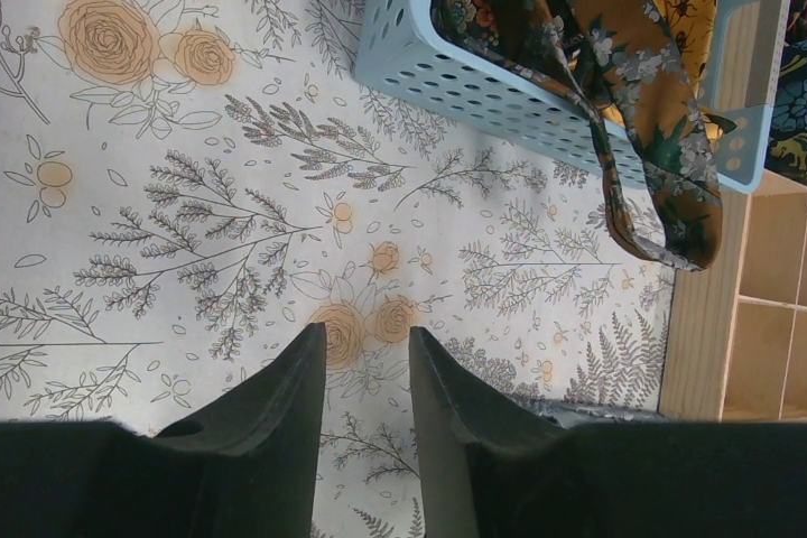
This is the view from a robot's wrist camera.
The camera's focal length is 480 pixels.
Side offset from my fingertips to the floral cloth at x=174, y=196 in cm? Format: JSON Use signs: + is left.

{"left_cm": 9.6}

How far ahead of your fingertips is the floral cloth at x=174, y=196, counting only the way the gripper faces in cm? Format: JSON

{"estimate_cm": 9.6}

